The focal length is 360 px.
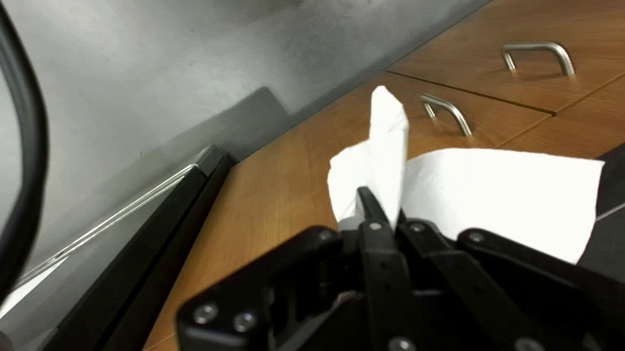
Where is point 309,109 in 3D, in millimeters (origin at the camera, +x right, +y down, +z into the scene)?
(-9, -184, 986)

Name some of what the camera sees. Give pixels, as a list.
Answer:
- white paper towel [503,195]
- countertop [613,243]

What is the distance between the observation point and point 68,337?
0.331 m

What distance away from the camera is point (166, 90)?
95.2cm

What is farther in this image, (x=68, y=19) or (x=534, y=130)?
(x=68, y=19)

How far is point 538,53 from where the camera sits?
42.8cm

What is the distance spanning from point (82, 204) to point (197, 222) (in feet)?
2.029

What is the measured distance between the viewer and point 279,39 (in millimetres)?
925

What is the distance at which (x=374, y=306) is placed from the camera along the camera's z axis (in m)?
0.080

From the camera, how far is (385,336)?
0.233ft

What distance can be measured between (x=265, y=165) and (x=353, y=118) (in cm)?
20.9

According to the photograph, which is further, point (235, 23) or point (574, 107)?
point (235, 23)

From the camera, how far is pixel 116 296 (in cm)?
40.1

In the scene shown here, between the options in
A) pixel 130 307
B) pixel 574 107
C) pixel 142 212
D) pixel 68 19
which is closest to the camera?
pixel 574 107

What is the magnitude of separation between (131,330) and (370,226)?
0.370m

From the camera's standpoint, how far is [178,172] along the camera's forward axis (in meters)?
0.835

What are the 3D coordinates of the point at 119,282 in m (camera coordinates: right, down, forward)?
(-0.225, 0.124, 0.416)

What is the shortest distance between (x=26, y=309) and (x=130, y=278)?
0.597ft
